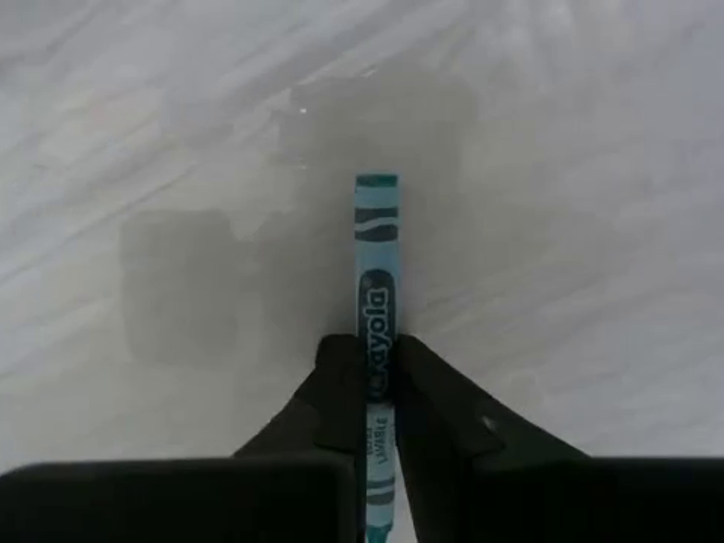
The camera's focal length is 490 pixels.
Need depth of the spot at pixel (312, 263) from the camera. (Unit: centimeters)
10.6 cm
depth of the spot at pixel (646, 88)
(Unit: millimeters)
98 mm
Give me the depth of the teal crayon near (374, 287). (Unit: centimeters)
9.9 cm
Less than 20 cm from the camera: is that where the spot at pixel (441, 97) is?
yes
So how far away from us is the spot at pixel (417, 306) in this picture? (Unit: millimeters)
108 mm
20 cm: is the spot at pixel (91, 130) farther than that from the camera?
no
